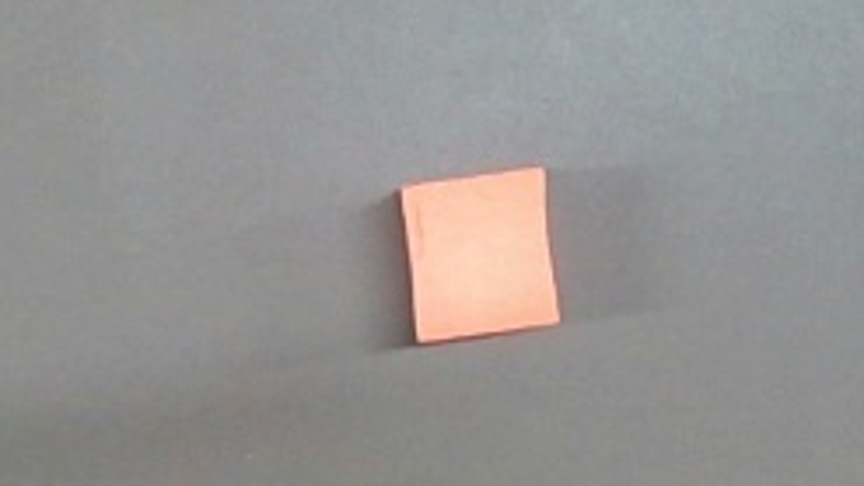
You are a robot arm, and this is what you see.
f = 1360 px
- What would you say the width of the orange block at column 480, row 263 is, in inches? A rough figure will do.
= 2
